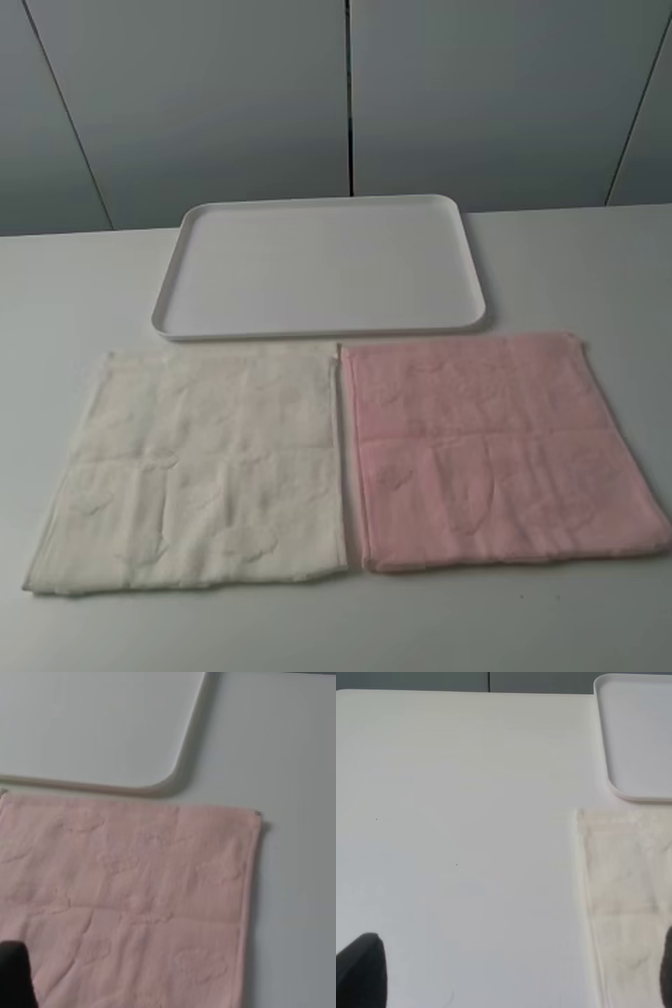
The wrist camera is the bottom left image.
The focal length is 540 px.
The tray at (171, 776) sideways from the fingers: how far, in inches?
1.6 inches to the left.

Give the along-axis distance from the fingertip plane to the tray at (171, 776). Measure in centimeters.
Roughly 38.4 centimeters.

